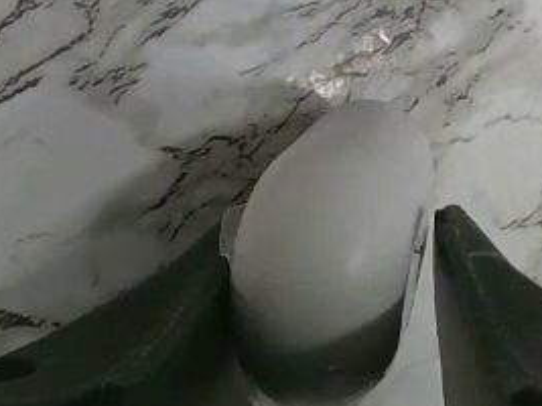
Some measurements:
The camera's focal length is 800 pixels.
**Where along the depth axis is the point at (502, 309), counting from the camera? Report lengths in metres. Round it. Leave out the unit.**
0.09

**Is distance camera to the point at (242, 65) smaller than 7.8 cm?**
no

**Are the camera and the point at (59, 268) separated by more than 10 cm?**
yes

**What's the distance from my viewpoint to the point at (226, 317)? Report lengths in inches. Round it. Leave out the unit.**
4

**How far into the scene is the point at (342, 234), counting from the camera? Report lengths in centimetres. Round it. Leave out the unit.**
10

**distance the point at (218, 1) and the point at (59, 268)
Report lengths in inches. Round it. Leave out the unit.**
2

